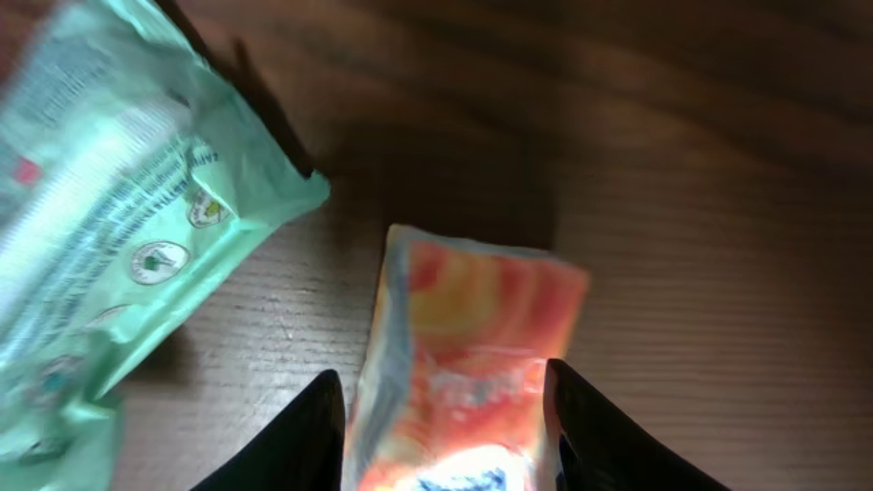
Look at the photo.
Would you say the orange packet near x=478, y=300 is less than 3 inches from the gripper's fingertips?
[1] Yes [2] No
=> [1]
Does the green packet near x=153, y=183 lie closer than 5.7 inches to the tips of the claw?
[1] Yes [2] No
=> [1]
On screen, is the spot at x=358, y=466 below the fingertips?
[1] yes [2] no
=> [1]
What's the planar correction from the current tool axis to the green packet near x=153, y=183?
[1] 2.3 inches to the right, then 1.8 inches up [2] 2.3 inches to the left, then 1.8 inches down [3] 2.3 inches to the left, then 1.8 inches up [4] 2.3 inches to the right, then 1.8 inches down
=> [3]
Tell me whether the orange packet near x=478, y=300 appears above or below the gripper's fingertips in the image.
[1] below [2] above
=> [2]
